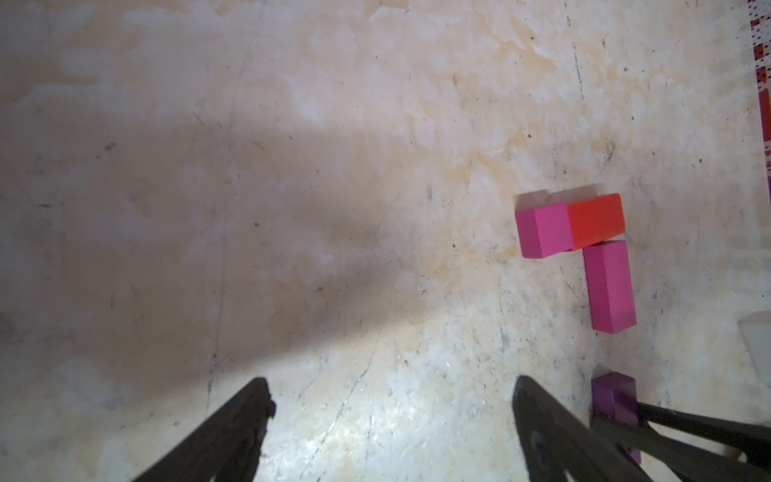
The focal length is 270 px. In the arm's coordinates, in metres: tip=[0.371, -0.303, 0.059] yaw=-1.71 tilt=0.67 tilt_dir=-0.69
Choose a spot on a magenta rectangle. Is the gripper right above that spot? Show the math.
Magenta rectangle: pixel (611, 288)
Where the gripper would land: (354, 353)
Offset right in the picture ≈ 0.184 m
Offset up in the picture ≈ 0.026 m
Picture right, in the arm's axes = (cos(yaw), sin(yaw)) = (cos(-1.71), sin(-1.71)) = (-0.139, -0.990)
Picture up, in the arm's axes = (-sin(yaw), cos(yaw)) = (0.990, -0.139)
Move = offset right × picture right + offset up × picture up = 0.184 × (-0.139, -0.990) + 0.026 × (0.990, -0.139) = (0.000, -0.186) m
Goal = tip + move = (0.371, -0.303) + (0.000, -0.186) = (0.371, -0.489) m
Length of the move = √(0.000² + (-0.186)²) = 0.186 m
Lined up (within 0.02 m)? 0.186 ≥ 0.02, so no
